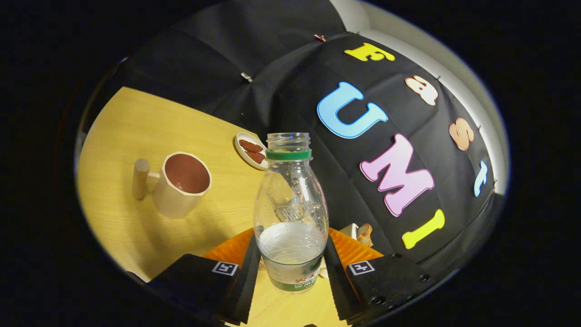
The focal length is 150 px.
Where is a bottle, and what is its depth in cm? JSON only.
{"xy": [291, 218], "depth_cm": 9.5}
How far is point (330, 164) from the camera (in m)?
0.694
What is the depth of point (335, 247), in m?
0.100
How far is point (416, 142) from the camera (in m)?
0.543
